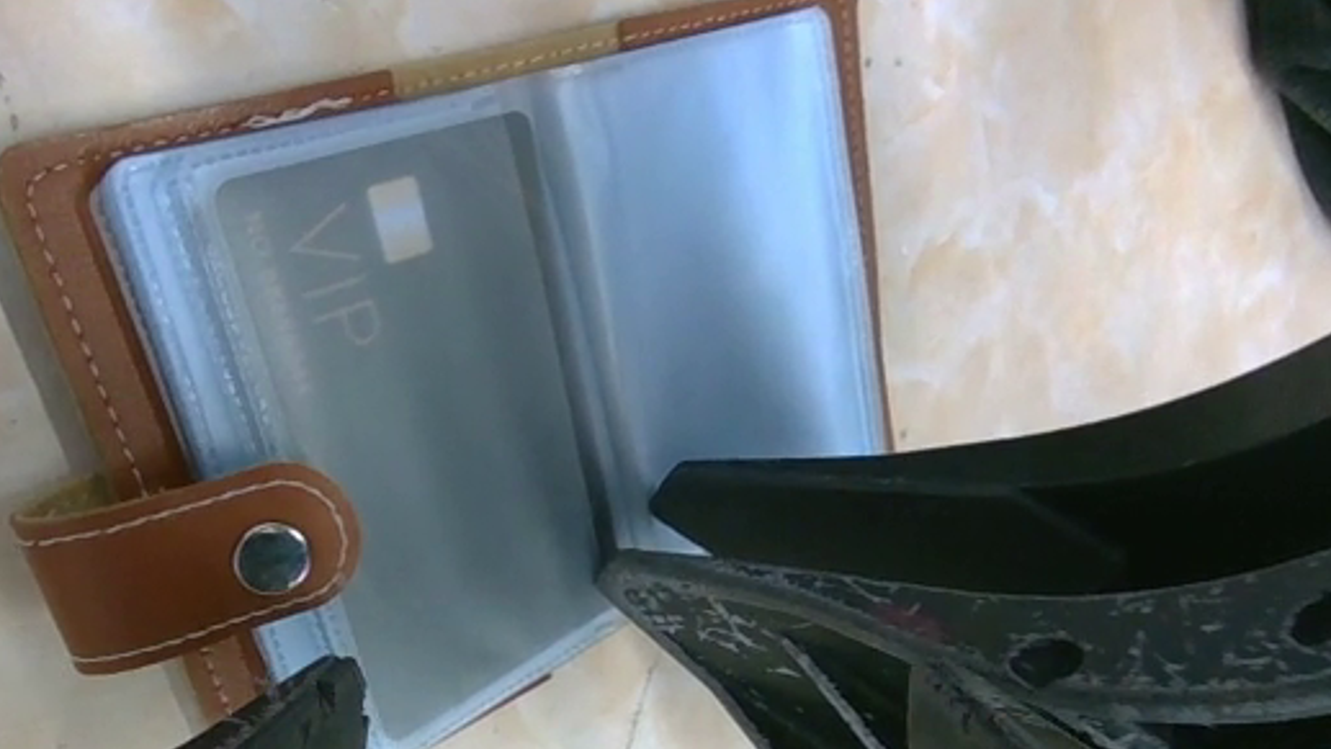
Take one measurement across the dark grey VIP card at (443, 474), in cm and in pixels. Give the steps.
Actual span ≈ 8.5 cm
Edges: (367, 149), (492, 682)
Apparent span = √((492 - 367)² + (682 - 149)²) = 547 px
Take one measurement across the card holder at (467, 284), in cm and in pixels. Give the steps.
Actual span ≈ 10.0 cm
Edges: (396, 70), (523, 685)
Apparent span = √((523 - 396)² + (685 - 70)²) = 628 px
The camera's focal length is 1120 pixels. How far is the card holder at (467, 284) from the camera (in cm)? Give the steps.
Depth = focal length × actual span / apparent span = 1120 × 10.0 / 628 = 17.8 cm
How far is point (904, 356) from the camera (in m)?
0.26
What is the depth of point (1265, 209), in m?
0.36
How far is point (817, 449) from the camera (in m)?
0.23
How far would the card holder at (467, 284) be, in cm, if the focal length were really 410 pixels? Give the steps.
Depth = focal length × actual span / apparent span = 410 × 10.0 / 628 = 6.5 cm
